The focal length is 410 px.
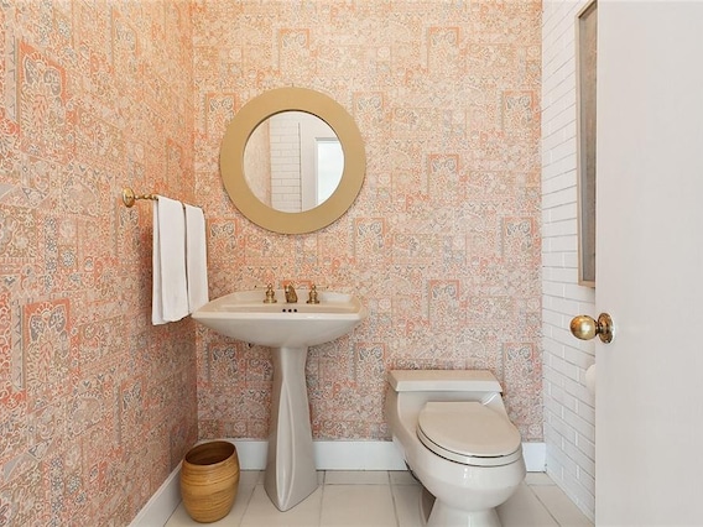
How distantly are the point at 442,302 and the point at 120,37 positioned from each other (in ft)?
5.40

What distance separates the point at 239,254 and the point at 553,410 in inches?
64.2

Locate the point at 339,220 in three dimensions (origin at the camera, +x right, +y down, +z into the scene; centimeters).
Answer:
(-6, -20, 198)

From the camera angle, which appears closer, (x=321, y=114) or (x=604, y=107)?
(x=604, y=107)

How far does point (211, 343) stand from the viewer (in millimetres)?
2013

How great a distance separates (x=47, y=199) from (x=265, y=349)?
1.20m

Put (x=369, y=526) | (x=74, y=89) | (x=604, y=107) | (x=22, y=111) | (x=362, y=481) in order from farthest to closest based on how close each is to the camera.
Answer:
(x=362, y=481) → (x=369, y=526) → (x=74, y=89) → (x=22, y=111) → (x=604, y=107)

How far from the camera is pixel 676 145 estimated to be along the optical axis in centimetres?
59

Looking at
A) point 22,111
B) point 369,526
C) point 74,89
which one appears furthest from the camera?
point 369,526

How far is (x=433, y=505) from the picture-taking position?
5.12 ft

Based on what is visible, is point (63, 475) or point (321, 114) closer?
point (63, 475)

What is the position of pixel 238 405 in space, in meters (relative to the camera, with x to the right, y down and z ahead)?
(-0.55, 0.69, 2.02)

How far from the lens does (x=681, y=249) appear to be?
58 cm

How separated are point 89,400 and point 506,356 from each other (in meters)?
1.71

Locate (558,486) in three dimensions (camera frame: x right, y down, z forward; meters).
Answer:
(0.92, 0.99, 1.85)

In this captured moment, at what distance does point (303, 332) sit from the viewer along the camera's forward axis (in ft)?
5.00

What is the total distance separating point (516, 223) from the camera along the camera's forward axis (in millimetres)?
1992

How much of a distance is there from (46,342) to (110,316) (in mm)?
284

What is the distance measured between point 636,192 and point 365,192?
138cm

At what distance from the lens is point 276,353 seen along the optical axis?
5.71 ft

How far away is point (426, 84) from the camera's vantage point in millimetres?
1972

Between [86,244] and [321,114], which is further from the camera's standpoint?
[321,114]

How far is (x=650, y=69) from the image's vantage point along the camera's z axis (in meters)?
0.64
